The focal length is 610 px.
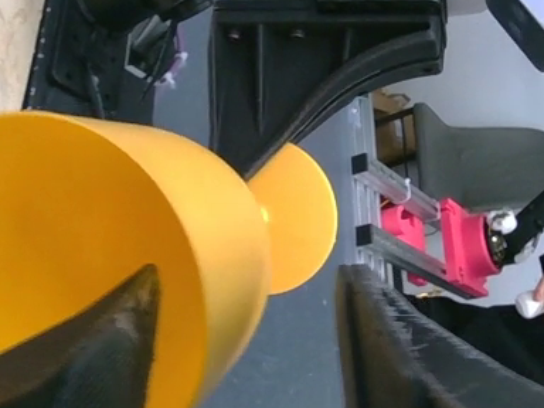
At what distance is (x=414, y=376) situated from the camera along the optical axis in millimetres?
86

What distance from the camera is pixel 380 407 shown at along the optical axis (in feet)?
0.343

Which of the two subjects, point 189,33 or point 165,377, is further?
point 189,33

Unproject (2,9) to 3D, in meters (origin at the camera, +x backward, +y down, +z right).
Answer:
(-0.488, -0.157, -0.217)

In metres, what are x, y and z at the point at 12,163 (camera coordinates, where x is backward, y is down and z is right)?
(-0.149, -0.010, -0.063)

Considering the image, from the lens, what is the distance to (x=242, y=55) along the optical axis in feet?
0.898

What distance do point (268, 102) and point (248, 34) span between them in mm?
31

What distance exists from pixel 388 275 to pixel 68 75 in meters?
0.585

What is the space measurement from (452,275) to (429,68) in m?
0.818

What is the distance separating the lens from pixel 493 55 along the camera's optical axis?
9.047 feet

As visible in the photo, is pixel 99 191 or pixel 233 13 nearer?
pixel 99 191

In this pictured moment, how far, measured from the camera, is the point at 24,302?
6.11 inches

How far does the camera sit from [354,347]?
4.80 inches

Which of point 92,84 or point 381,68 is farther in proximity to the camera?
point 92,84

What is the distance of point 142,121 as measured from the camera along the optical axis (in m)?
0.575

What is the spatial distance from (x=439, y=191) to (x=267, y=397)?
188.9 cm

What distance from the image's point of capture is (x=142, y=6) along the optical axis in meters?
0.511

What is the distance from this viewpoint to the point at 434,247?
1.100 meters

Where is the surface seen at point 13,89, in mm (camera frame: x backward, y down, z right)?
(-479, -90, -203)

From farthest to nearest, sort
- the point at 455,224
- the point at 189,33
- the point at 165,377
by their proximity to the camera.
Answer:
the point at 455,224, the point at 189,33, the point at 165,377

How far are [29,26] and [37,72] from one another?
0.043 m

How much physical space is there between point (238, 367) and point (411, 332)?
0.524 meters

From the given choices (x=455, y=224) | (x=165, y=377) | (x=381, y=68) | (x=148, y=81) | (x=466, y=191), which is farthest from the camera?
(x=466, y=191)
